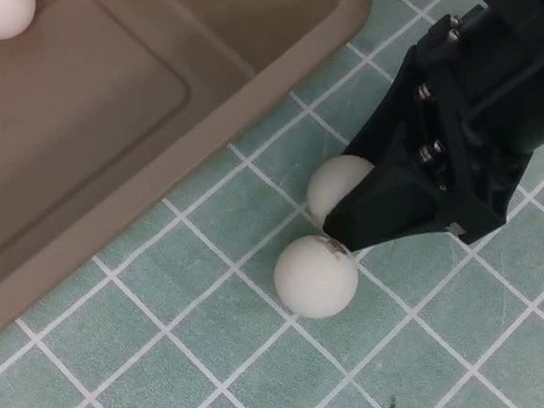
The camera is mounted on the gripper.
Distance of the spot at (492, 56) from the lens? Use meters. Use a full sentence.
The depth of the spot at (492, 56) is 0.314 m.
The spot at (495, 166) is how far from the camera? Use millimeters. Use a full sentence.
Looking through the camera, the spot at (495, 166) is about 335 mm away.
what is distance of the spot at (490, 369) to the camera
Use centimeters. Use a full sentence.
Relative to the camera, the spot at (490, 369) sits at a depth of 40.7 cm.
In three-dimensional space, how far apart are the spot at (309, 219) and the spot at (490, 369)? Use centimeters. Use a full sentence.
Between the spot at (309, 219) and the spot at (490, 369), the distance is 11.5 cm.
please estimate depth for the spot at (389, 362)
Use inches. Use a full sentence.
From the viewpoint of this photo, the spot at (389, 362) is 15.9 in away.
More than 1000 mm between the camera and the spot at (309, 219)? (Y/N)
N
